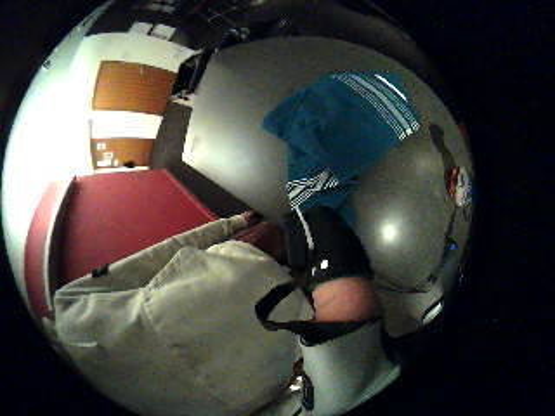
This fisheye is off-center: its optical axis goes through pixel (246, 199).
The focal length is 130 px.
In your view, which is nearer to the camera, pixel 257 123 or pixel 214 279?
pixel 214 279

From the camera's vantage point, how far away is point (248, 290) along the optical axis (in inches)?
8.98

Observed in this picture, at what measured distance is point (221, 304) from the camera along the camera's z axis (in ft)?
0.616

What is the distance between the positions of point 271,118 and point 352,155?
20.9 cm

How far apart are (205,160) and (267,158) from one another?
0.910ft

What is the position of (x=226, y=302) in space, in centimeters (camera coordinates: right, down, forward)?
(-3.4, 17.9, 19.3)

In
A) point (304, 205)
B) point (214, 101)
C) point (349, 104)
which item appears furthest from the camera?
point (214, 101)

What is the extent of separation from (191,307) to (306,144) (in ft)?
1.191

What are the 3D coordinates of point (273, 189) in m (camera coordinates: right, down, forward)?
(0.078, -0.027, 0.386)

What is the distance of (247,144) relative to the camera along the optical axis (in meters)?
0.413

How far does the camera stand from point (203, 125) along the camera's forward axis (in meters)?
0.512

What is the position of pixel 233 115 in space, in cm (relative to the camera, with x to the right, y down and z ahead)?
(-4.6, -29.6, 42.5)

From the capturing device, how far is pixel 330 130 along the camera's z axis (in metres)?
0.231

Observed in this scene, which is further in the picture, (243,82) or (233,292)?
(243,82)

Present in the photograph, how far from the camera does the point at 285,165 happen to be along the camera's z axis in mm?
357

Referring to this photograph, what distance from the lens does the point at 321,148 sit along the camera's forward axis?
0.768 ft

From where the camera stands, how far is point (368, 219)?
245 mm

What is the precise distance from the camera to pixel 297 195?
33.7 centimetres

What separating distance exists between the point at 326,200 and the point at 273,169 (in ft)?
0.555

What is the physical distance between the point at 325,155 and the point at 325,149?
0.012 metres

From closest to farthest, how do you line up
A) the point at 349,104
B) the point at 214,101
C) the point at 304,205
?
the point at 349,104 < the point at 304,205 < the point at 214,101

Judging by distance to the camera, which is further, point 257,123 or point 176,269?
point 257,123

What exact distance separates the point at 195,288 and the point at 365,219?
0.391 m
